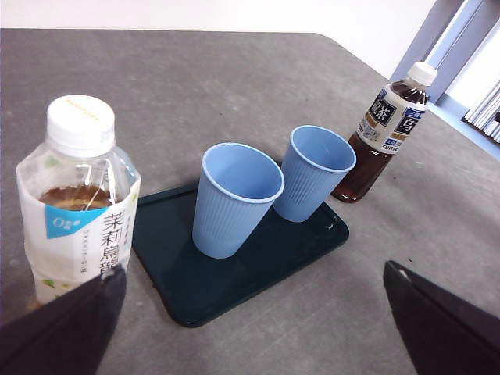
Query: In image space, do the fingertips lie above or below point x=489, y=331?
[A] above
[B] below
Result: [A] above
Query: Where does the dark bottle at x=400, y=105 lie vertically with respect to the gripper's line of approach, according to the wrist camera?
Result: up 0.6 inches
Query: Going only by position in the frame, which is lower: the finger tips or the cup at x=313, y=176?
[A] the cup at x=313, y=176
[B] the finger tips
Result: [B] the finger tips
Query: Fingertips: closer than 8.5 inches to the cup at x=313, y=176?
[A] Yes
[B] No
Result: [B] No
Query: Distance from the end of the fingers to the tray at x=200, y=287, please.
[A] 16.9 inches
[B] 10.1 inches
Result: [B] 10.1 inches
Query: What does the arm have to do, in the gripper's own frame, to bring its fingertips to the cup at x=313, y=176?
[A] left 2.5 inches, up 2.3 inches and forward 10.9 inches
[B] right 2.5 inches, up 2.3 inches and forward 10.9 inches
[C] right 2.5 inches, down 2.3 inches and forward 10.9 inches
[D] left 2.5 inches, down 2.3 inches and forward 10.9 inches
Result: [C] right 2.5 inches, down 2.3 inches and forward 10.9 inches
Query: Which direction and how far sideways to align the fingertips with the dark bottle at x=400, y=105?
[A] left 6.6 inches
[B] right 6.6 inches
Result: [B] right 6.6 inches
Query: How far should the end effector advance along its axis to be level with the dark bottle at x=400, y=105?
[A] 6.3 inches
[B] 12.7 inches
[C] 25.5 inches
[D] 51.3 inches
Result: [B] 12.7 inches
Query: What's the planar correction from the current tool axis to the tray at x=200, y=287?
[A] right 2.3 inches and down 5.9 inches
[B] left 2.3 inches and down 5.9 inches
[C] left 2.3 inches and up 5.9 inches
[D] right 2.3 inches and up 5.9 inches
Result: [B] left 2.3 inches and down 5.9 inches
